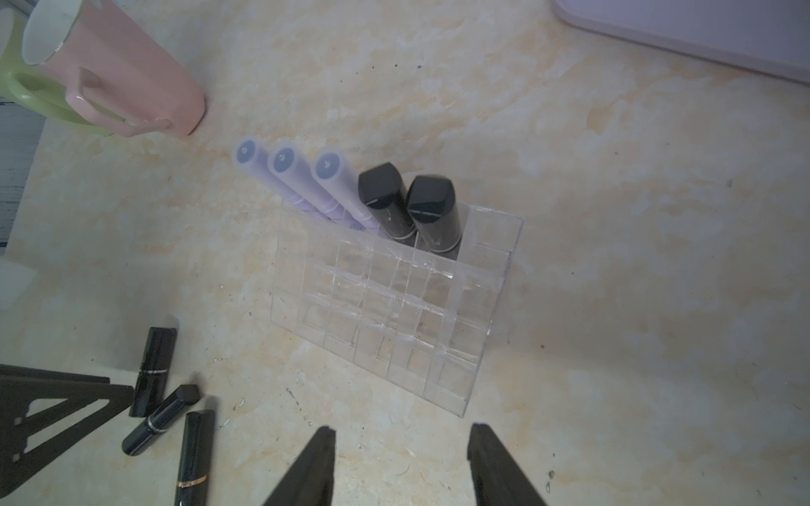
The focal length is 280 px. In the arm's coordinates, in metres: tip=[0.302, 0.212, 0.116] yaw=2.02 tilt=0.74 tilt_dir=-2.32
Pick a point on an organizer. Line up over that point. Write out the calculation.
Organizer: pixel (384, 315)
Going straight down, the gripper lands at: (451, 384)
Gap right in the image ≈ -0.049 m
Gap up in the image ≈ 0.044 m
Image right, in the arm's axes = (cos(yaw), sin(yaw)) = (cos(2.02), sin(2.02)) = (-0.434, 0.901)
Image up, in the arm's axes = (-sin(yaw), cos(yaw)) = (-0.901, -0.434)
Move = gap right × image right + gap up × image up = -0.049 × (-0.434, 0.901) + 0.044 × (-0.901, -0.434) = (-0.018, -0.063) m
New position = tip + move = (0.302, 0.212) + (-0.018, -0.063) = (0.284, 0.149) m
Length of the move = √((-0.018)² + (-0.063)²) = 0.066 m
Lined up before moving (within 0.02 m)? 0.066 ≥ 0.02, so no
